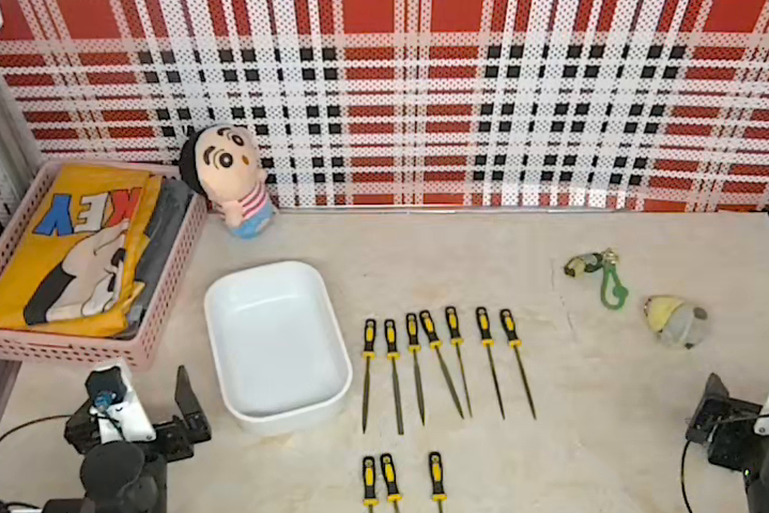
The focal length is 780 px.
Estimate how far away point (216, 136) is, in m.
1.122
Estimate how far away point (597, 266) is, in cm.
115.5
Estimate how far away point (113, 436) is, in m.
0.810
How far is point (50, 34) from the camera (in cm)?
103.7
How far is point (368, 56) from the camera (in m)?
1.076
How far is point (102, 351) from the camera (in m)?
1.022
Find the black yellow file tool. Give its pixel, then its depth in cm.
(370, 334), 108.1 cm
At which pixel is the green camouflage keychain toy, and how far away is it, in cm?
(598, 261), 115.7 cm
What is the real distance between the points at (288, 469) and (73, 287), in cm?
38.4
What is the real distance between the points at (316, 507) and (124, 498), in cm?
29.9
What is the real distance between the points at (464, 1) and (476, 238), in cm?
37.9
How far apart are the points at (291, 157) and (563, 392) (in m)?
0.549
